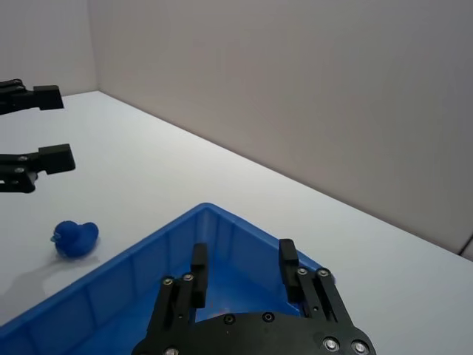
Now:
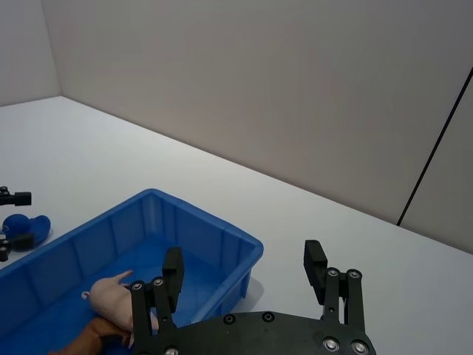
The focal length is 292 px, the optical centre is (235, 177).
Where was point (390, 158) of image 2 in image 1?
[461, 184]
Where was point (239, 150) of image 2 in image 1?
[285, 161]
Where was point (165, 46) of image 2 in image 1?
[215, 49]
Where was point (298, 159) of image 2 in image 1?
[351, 175]
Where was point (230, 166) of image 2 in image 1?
[275, 177]
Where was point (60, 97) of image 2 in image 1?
[97, 93]
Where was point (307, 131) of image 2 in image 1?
[365, 147]
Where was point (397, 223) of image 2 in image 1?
[459, 253]
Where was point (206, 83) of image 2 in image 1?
[256, 89]
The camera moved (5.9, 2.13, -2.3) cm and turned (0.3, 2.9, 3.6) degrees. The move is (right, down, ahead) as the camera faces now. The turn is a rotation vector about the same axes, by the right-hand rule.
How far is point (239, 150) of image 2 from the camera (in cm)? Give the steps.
Match in image 1: (285, 161)
Lens distortion: small
Corrected for the turn = (285, 161) rotated by (-0.3, -2.9, -3.6) degrees = (269, 160)
Disparity in x = 269 - 239 = 30 px
Pixels from centre = 269 - 235 = 34 px
Depth = (focal length * move right - pixels from centre * move ahead) / disparity = (292 * 5.9 - 34 * (-2.3)) / 30 = (1722.8 - (-78.2)) / 30 = 1801 / 30 = 60.0 cm
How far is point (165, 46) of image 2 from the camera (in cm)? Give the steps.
Match in image 1: (215, 49)
Lens distortion: small
Corrected for the turn = (215, 49) rotated by (-0.3, -2.9, -3.6) degrees = (192, 52)
Disparity in x = 192 - 165 = 27 px
Pixels from centre = 192 - 235 = -43 px
Depth = (focal length * move right - pixels from centre * move ahead) / disparity = (292 * 5.9 - (-43) * (-2.3)) / 27 = (1722.8 - 98.9) / 27 = 1623.9 / 27 = 60.1 cm
